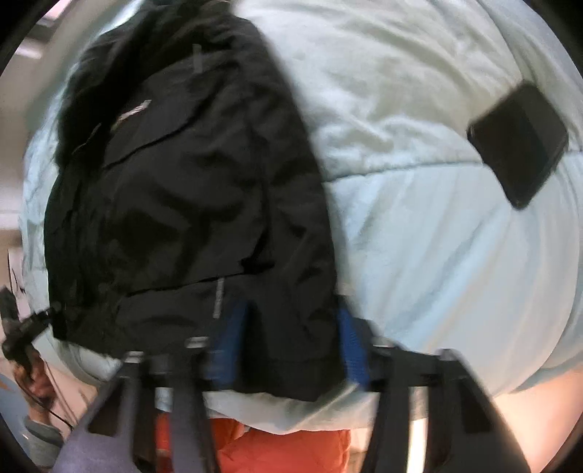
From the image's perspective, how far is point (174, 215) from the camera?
16.1 cm

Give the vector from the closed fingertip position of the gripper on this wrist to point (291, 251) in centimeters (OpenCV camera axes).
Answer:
(-0.1, -3.0, 0.9)

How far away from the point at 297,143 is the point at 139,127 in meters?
0.189

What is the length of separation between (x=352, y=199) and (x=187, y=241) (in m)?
0.127

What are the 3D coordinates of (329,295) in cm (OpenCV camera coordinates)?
(2.2, 3.1, 12.3)

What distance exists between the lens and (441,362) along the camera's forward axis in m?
0.066

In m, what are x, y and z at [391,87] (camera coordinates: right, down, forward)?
(0.082, -0.125, 0.137)

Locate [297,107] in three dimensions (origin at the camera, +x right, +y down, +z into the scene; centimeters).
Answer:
(0.5, -10.3, 15.0)

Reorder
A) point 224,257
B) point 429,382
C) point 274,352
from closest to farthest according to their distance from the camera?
1. point 429,382
2. point 274,352
3. point 224,257

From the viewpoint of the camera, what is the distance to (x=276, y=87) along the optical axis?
146 mm

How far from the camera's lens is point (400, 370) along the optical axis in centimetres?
6.5

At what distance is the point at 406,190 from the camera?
0.138 metres

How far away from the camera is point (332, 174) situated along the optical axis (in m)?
0.150

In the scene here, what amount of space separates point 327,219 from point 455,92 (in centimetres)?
16.9

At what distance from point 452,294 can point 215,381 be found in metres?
0.155

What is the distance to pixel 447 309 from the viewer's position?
125 millimetres

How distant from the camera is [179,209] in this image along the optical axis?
0.528ft

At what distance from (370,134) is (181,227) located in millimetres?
160

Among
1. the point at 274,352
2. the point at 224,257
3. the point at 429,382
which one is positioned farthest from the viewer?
the point at 224,257

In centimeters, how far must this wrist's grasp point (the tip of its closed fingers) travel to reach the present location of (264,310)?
1.9

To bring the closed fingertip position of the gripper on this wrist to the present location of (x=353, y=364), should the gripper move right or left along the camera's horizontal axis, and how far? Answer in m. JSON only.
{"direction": "right", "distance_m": 0.025}

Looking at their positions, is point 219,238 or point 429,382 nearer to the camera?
point 429,382

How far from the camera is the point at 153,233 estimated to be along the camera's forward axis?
16.4 cm

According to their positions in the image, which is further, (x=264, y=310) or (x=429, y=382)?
(x=264, y=310)

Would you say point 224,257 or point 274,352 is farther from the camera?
point 224,257

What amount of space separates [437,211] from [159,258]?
21.9 centimetres

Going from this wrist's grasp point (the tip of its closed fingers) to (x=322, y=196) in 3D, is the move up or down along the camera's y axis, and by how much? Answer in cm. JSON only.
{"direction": "up", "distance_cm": 6.5}
